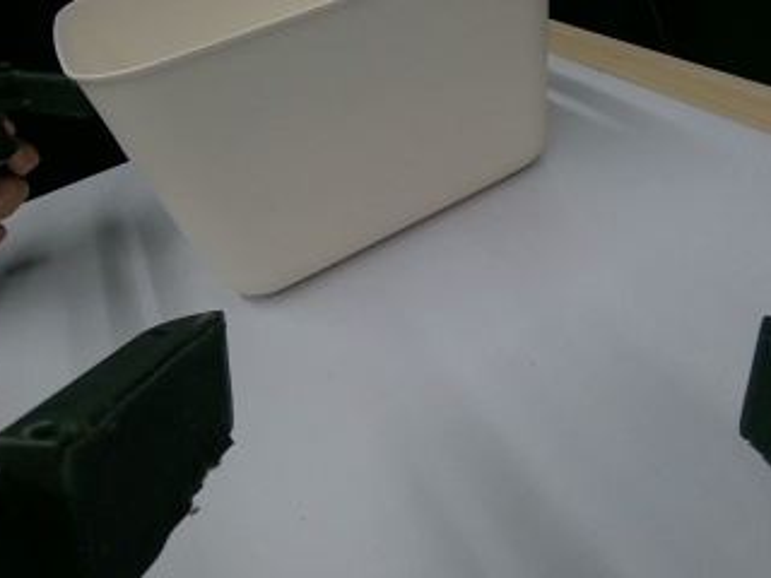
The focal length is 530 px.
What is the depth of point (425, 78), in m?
0.28
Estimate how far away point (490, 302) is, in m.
0.29
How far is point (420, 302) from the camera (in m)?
0.29
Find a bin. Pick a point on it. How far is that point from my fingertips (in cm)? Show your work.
Where the fingertips would meet: pixel (474, 319), depth ≈ 11.2 cm
Bin: pixel (321, 119), depth ≈ 26.0 cm
Forward = object depth − fingertip depth = 26.0 − 11.2 = 14.8 cm
Right of the fingertips ≈ -6.4 cm
Down from the fingertips ≈ -9.1 cm
Total distance = √(forward² + right² + down²) = √(14.8² + (-6.4)² + (-9.1)²) = 18.5 cm
